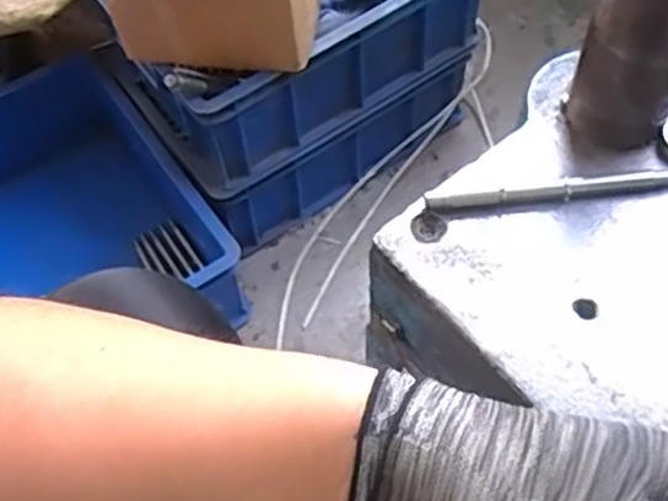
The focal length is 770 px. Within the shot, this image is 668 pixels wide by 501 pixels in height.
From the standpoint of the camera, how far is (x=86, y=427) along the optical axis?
30.1 centimetres

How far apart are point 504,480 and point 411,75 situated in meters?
0.72

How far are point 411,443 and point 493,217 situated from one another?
227 mm

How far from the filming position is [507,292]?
0.45 metres

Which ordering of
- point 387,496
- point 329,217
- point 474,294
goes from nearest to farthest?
point 387,496, point 474,294, point 329,217

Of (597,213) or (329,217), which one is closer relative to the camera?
(597,213)

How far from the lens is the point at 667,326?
0.43 m

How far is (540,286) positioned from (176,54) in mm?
467

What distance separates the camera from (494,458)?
269 millimetres

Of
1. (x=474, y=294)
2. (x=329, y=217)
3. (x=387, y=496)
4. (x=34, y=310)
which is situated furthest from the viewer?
(x=329, y=217)

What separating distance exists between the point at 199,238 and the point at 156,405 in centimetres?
69.5

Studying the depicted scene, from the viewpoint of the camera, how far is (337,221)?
99.4 centimetres

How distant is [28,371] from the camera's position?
1.014ft

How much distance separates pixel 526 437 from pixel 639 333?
0.628ft

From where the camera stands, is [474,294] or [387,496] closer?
[387,496]

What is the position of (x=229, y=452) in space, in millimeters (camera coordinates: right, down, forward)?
(-40, 76, 299)

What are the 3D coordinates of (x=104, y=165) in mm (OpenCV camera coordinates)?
(-325, -122, 1086)

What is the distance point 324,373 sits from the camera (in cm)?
30.7

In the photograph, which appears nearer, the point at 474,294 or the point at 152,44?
the point at 474,294

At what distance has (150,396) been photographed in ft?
1.01

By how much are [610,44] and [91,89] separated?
738 millimetres

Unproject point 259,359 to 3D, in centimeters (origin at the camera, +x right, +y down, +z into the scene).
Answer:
(-3.0, 4.3, 31.7)

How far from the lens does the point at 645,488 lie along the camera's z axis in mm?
271
